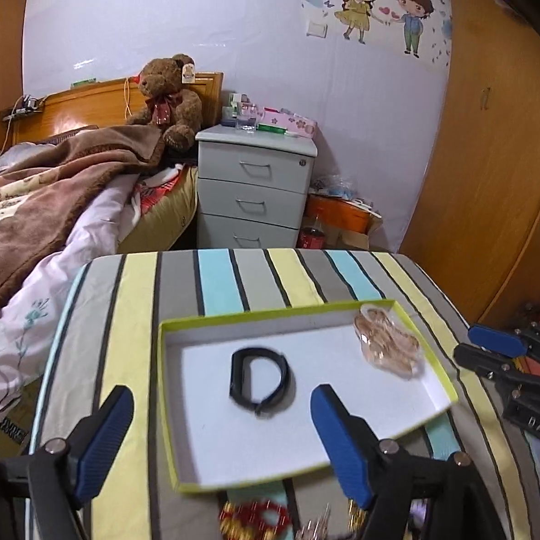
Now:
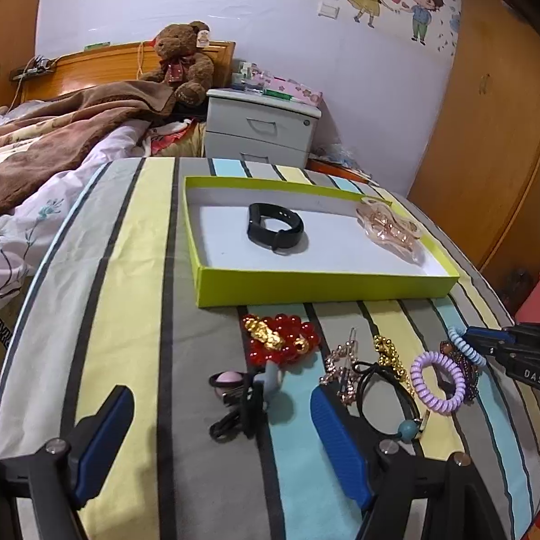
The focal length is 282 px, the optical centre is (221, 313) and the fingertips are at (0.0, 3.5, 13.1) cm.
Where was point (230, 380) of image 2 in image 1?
out of view
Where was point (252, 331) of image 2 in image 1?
[226, 532]
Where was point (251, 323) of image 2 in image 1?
[225, 525]
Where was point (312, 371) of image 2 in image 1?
out of view
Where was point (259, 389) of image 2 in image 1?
out of view
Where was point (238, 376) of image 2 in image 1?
out of view
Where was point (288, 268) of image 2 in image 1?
[271, 437]
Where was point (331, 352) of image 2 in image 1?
[301, 527]
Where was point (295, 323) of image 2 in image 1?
[269, 507]
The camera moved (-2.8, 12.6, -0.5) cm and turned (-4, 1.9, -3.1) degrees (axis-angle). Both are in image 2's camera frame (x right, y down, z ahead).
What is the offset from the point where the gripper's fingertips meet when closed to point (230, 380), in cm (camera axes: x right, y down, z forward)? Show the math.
Match in image 1: out of view, so can't triangulate
Estimated depth ≈ 14.1 cm
Right of the camera = (x − centre x) × depth ÷ focal length = (230 − 221) × 14.1 ÷ 282 = 0.4 cm
Down from the camera = (y − centre y) × depth ÷ focal length = (380 − 313) × 14.1 ÷ 282 = 3.3 cm
From the fingertips = (right, down, depth) − fingertips = (0.4, 3.3, 14.1) − (0.0, 3.5, 13.1) = (0.4, -0.2, 1.0) cm
If I closed now, would that point be between the fingertips? maybe
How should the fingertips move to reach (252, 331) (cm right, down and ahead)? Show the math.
Match in image 1: (226, 532)
Lens distortion: too large to triangulate
Estimated depth ≈ 16.4 cm
Right of the camera = (x − centre x) × depth ÷ focal length = (252 − 221) × 16.4 ÷ 282 = 1.8 cm
Down from the camera = (y − centre y) × depth ÷ focal length = (331 − 313) × 16.4 ÷ 282 = 1.0 cm
From the fingertips = (right, down, depth) − fingertips = (1.8, 1.0, 16.4) − (0.0, 3.5, 13.1) = (1.8, -2.5, 3.3) cm
If I closed now, would that point be between the fingertips? no
